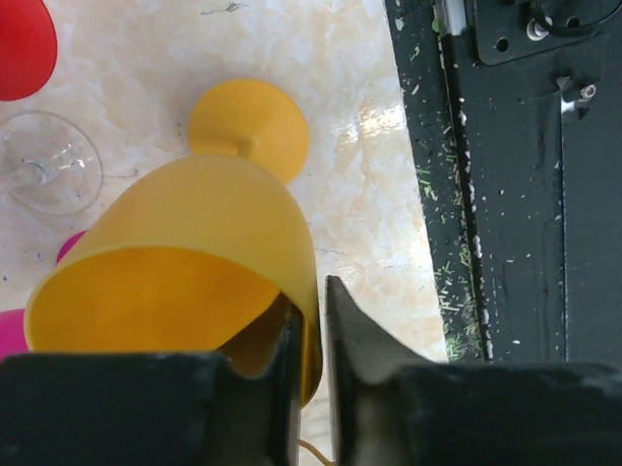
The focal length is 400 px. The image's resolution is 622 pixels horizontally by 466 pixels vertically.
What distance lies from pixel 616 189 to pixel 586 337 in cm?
12.7

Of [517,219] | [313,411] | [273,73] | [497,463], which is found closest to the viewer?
[497,463]

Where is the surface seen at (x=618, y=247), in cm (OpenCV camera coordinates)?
(22.7, 1.0, 28.8)

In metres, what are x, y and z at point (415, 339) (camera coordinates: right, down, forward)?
(0.085, 0.087, 0.321)

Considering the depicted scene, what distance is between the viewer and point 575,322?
1.029ft

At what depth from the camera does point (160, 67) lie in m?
0.235

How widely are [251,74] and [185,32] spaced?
0.141 feet

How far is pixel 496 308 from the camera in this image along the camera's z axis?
310 mm

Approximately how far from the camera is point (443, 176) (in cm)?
27.8

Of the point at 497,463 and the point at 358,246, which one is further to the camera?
the point at 358,246

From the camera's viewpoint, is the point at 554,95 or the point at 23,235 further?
the point at 23,235

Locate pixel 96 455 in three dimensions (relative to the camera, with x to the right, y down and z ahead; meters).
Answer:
(-0.016, 0.017, 0.030)

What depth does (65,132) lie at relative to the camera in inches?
9.78

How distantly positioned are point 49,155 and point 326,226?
18.6cm

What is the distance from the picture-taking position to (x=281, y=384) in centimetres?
7.3

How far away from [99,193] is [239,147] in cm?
10.2

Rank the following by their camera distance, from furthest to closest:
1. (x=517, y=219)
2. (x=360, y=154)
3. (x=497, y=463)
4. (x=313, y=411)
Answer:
1. (x=313, y=411)
2. (x=517, y=219)
3. (x=360, y=154)
4. (x=497, y=463)

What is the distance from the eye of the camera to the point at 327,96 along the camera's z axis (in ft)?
0.803

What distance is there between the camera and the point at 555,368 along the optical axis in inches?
1.31

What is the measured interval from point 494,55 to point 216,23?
0.530ft

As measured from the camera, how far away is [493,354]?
329 millimetres

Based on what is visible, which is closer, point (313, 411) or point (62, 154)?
point (62, 154)

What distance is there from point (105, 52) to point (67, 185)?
0.090 meters
